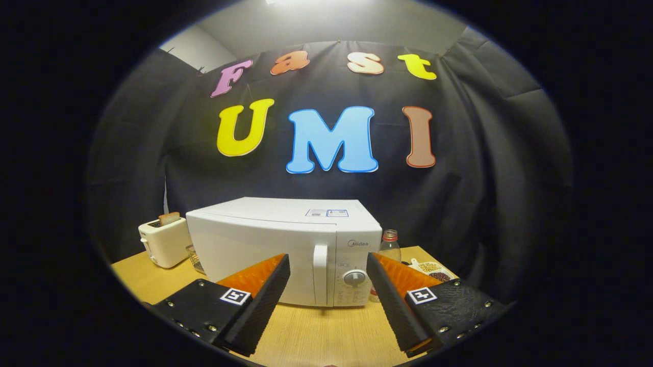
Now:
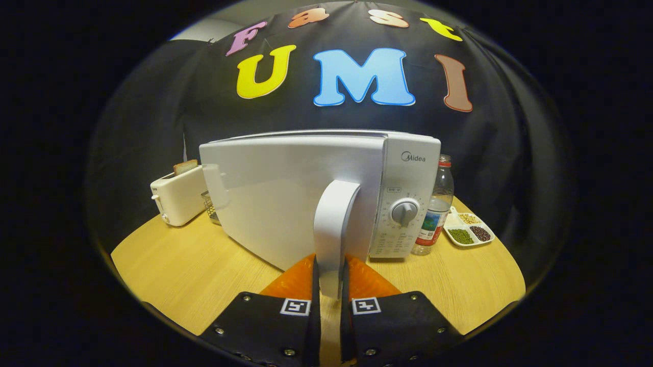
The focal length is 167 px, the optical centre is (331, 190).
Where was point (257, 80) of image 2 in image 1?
[236, 137]
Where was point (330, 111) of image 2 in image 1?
[301, 179]
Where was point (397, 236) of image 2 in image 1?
[352, 292]
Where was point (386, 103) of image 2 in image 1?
[351, 171]
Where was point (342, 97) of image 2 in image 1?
[311, 165]
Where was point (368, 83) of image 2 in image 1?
[335, 150]
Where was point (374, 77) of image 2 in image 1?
[342, 143]
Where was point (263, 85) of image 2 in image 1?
[241, 144]
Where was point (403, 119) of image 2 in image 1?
[366, 185]
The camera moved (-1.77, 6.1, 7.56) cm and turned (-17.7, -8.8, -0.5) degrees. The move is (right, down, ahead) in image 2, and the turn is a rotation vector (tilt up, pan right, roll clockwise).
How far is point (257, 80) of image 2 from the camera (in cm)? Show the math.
In image 1: (236, 137)
Lens distortion: too large to triangulate
Depth ≈ 50.8 cm
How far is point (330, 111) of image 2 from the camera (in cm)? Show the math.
In image 1: (301, 179)
Lens distortion: too large to triangulate
Depth ≈ 52.2 cm
